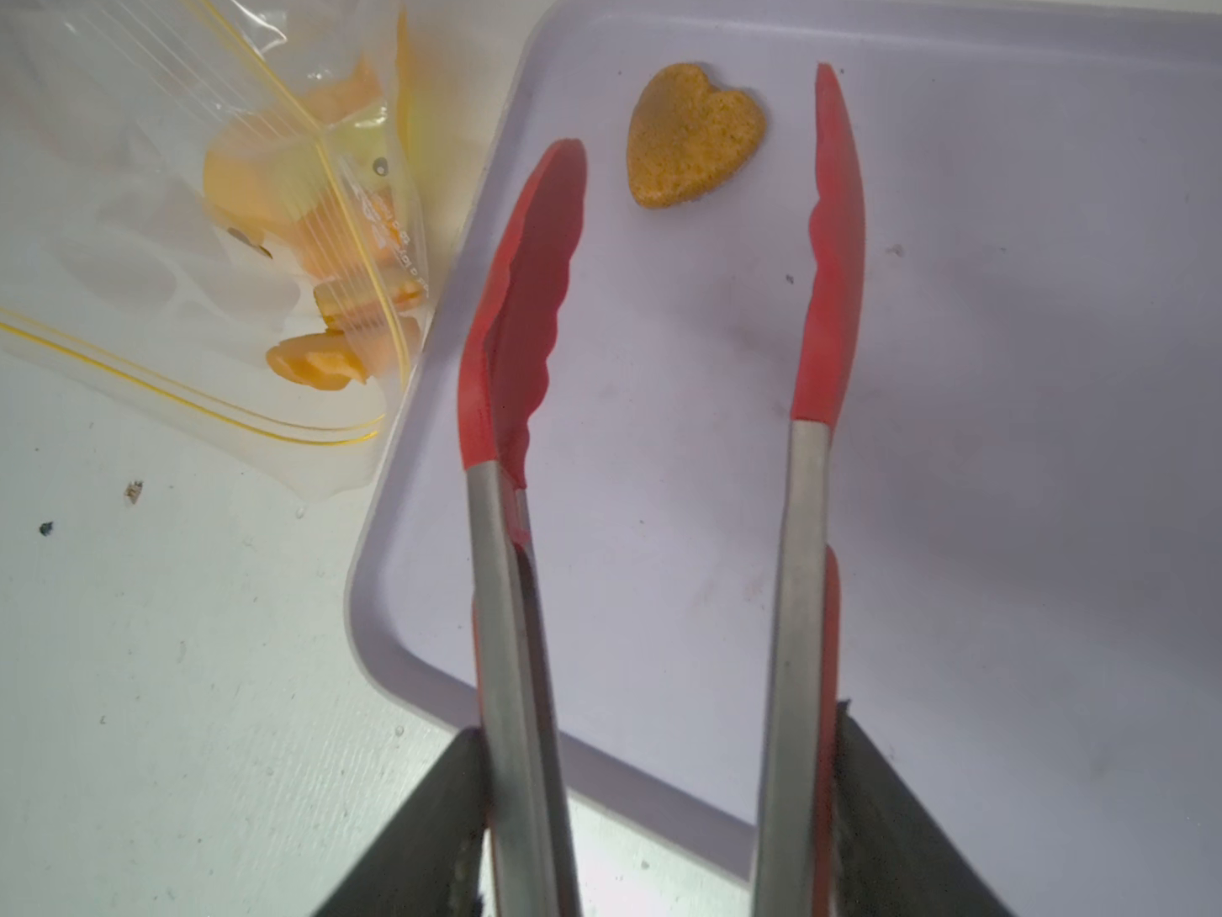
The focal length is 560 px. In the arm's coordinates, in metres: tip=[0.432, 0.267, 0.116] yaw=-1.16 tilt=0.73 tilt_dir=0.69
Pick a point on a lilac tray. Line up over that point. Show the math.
Lilac tray: pixel (1083, 343)
Where the gripper would land: (689, 664)
Gap right in the picture ≈ 0.125 m
Gap up in the picture ≈ 0.095 m
Picture right, in the arm's axes = (cos(yaw), sin(yaw)) = (cos(-1.16), sin(-1.16)) = (0.399, -0.917)
Picture up, in the arm's axes = (-sin(yaw), cos(yaw)) = (0.917, 0.399)
Move = gap right × picture right + gap up × picture up = 0.125 × (0.399, -0.917) + 0.095 × (0.917, 0.399) = (0.137, -0.077) m
Target = tip + move = (0.432, 0.267) + (0.137, -0.077) = (0.569, 0.190) m
Length of the move = √(0.137² + (-0.077)²) = 0.157 m
Already lined up (within 0.02 m)? 0.157 ≥ 0.02, so no
